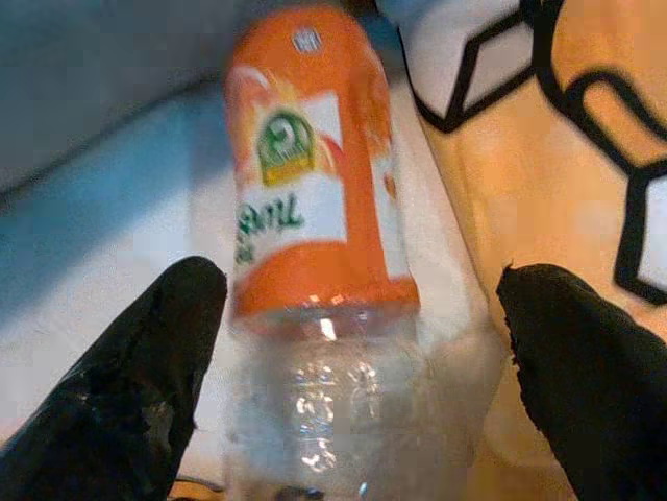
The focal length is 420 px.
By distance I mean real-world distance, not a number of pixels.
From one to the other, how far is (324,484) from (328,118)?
102 millimetres

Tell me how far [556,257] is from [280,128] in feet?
0.306

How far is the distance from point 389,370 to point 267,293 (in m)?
0.040

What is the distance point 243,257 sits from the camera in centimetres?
12.5

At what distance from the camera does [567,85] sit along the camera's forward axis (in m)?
0.137

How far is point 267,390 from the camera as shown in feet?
0.393

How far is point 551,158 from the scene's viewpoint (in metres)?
0.137

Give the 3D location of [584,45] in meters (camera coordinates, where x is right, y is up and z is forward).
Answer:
(0.082, 0.065, 0.137)

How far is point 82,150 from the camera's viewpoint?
6.87 inches

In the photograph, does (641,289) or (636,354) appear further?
(641,289)

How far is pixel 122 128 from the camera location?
0.178m

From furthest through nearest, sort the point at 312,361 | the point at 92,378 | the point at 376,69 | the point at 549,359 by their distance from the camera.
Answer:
the point at 376,69 → the point at 312,361 → the point at 549,359 → the point at 92,378

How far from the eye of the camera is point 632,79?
132 mm

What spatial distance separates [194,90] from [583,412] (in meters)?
0.180

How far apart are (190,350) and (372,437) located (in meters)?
0.062

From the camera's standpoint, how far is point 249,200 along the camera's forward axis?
0.127m

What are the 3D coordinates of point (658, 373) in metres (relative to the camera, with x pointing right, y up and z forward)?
(0.047, -0.018, 0.061)

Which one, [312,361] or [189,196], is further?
[189,196]

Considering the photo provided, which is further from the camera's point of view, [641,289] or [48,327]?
[48,327]

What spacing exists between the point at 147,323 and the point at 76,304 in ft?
0.344

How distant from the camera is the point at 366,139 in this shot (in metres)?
0.128

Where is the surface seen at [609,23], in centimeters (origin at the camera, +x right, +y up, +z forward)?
(8.9, 7.2, 13.6)

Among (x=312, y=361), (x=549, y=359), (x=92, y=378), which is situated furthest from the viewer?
(x=312, y=361)
